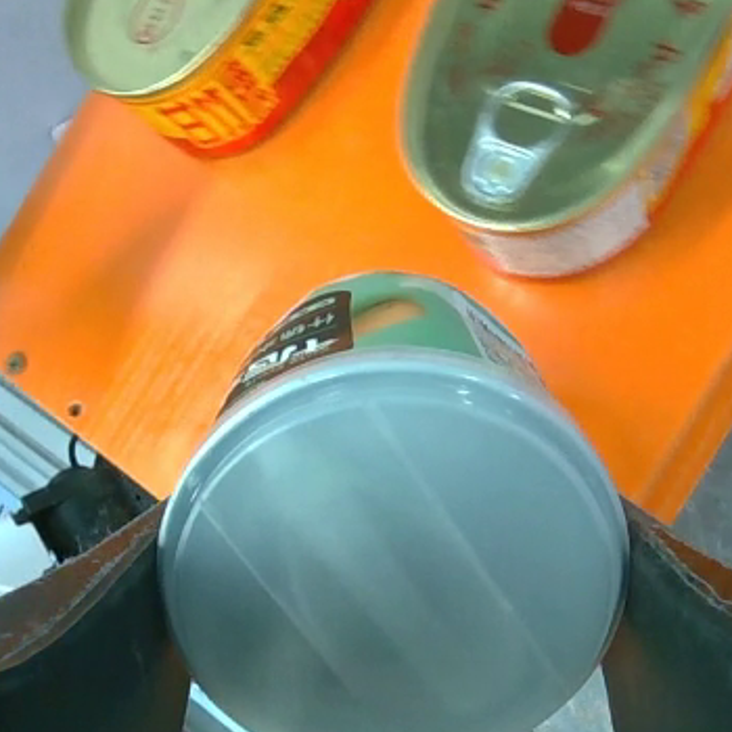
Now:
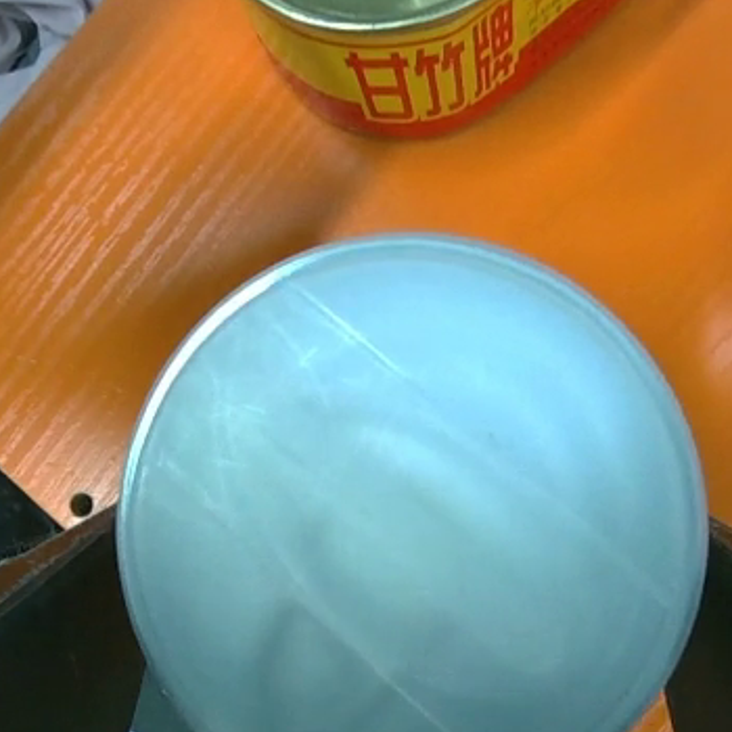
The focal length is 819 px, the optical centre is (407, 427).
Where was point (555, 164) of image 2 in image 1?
[321, 149]
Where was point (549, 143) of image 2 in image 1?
[316, 137]
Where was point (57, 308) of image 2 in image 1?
[55, 300]
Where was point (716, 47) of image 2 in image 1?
[408, 54]
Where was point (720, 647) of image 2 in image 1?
on the gripper
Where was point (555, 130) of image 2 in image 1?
[319, 129]
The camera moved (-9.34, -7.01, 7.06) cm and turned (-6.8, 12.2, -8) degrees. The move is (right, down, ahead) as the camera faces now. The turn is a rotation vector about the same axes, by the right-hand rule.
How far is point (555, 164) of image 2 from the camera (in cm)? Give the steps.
Same point in image 1: (321, 149)
Lens distortion: small
Without the rotation = (321, 149) rotated by (6.8, -12.2, 8) degrees = (180, -3)
Disparity in x = 180 − 555 = -375 px
Pixels from centre = 180 − 407 = -227 px
Depth = (focal length × move right − pixels from centre × move ahead) ÷ disparity = (819 × (-9.34) − (-227) × 7.06) ÷ (-375) = (-7649.46 − (-1602.62)) ÷ (-375) = -6046.84 ÷ (-375) = 16.1 cm
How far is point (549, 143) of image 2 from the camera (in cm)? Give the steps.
Same point in image 1: (316, 137)
Lens distortion: small
Without the rotation = (316, 137) rotated by (6.8, -12.2, 8) degrees = (176, -18)
Disparity in x = 176 − 549 = -373 px
Pixels from centre = 176 − 407 = -231 px
Depth = (focal length × move right − pixels from centre × move ahead) ÷ disparity = (819 × (-9.34) − (-231) × 7.06) ÷ (-373) = (-7649.46 − (-1630.86)) ÷ (-373) = -6018.6 ÷ (-373) = 16.1 cm
